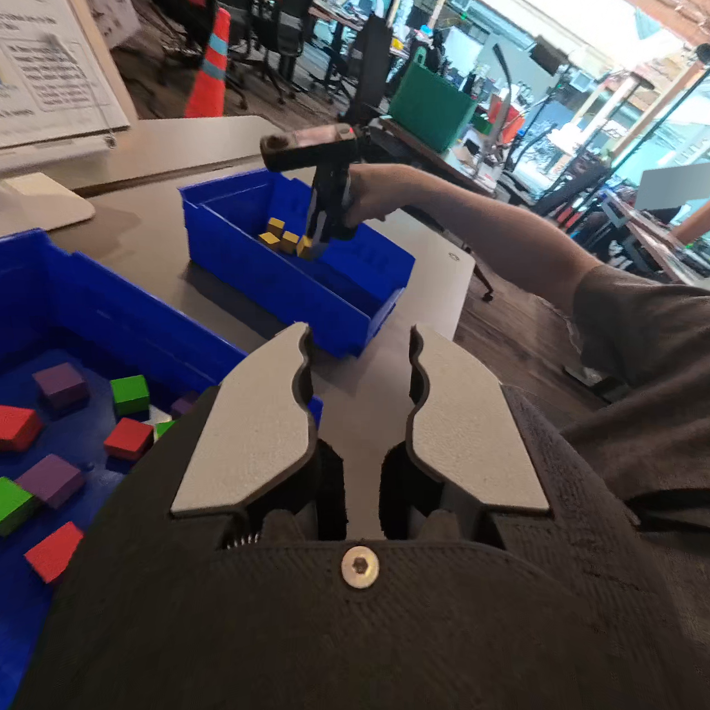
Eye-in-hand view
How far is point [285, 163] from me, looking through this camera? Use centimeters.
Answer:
About 36.5 centimeters.
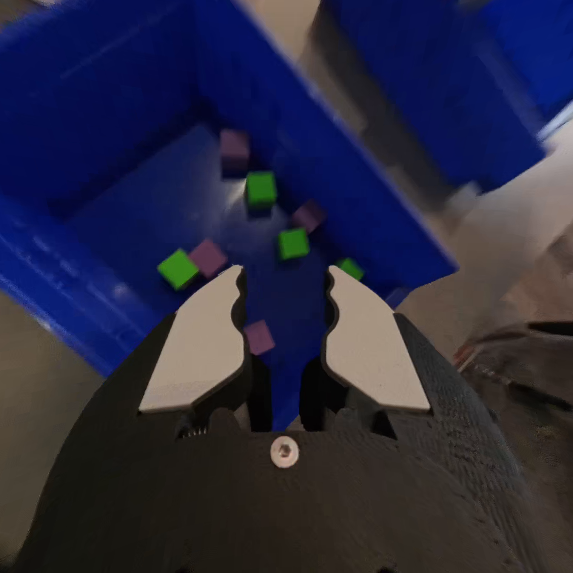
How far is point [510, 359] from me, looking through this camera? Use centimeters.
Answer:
About 34.9 centimeters.
